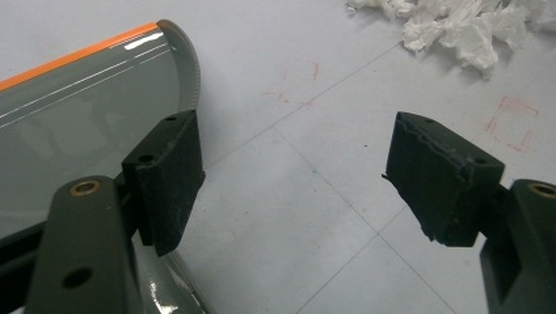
between point (251, 124) and point (114, 281) which is further from camera
Answer:
Point (251, 124).
Need depth of point (262, 127) from the camera. Use mm. A rough figure will do.
Answer:
189 mm.
farther from camera: point (206, 230) than point (226, 131)? True or false?
Answer:
False.
Depth of point (244, 59) from the viewer (mm)? A rough figure will do.
Answer:
220 mm.
